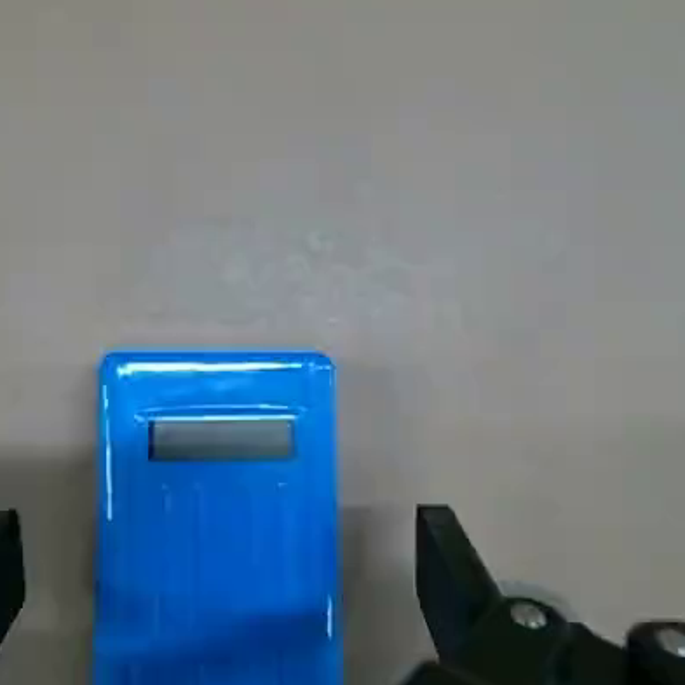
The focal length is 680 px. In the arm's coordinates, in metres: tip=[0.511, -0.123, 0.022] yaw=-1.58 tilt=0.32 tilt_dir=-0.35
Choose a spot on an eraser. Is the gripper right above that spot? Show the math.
Eraser: at (217, 509)
Going straight down, the gripper lands at: (225, 513)
Error right in the image ≈ -0.002 m
Error up in the image ≈ 0.002 m
Image right, in the arm's axes = (cos(yaw), sin(yaw)) = (cos(-1.58), sin(-1.58)) = (-0.009, -1.000)
Image up, in the arm's axes = (-sin(yaw), cos(yaw)) = (1.000, -0.009)
Move = error right × image right + error up × image up = -0.002 × (-0.009, -1.000) + 0.002 × (1.000, -0.009) = (0.002, 0.002) m
Goal = tip + move = (0.511, -0.123) + (0.002, 0.002) = (0.513, -0.121) m
Distance to move = √(0.002² + 0.002²) = 0.003 m
Lined up (within 0.02 m)? 0.003 < 0.02, so yes
